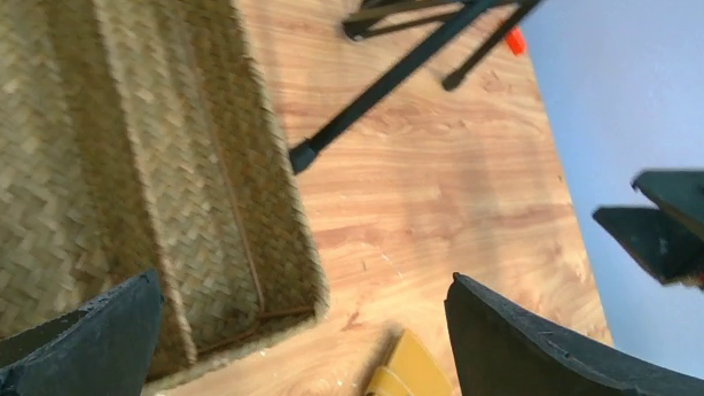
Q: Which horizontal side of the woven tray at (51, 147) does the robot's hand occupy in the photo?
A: right
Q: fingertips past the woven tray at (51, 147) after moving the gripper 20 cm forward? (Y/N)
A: Y
